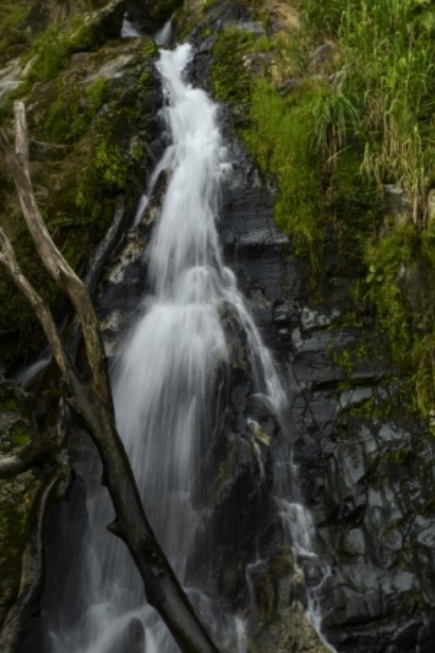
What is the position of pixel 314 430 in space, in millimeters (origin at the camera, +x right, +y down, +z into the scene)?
(1017, 1099, 9027)

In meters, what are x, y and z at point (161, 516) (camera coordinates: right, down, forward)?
(-0.57, 1.93, 8.58)

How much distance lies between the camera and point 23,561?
6.59 meters

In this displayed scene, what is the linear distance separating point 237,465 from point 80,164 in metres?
4.85

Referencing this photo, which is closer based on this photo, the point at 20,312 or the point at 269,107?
the point at 20,312

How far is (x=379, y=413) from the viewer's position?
29.6 ft

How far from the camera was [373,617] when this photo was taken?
779 centimetres

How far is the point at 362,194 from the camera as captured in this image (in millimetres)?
10582

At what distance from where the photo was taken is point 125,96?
12768 mm

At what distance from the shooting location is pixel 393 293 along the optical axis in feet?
32.3

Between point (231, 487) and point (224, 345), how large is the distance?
5.77ft

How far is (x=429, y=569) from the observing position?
7.99 m

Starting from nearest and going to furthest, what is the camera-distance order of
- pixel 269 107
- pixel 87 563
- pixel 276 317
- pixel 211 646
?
pixel 211 646 → pixel 87 563 → pixel 276 317 → pixel 269 107

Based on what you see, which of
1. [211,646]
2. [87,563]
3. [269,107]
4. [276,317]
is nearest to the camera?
[211,646]

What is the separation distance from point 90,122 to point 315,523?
6787mm

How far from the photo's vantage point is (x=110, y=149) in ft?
37.7

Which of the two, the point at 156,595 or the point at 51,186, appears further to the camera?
the point at 51,186

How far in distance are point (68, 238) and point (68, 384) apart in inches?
158

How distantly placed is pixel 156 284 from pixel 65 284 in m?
3.26

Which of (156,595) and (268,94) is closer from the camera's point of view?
(156,595)

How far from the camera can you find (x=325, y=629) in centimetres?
777

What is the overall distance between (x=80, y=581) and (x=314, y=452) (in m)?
2.72

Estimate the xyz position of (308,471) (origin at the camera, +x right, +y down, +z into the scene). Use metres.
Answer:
(0.94, 1.49, 8.79)
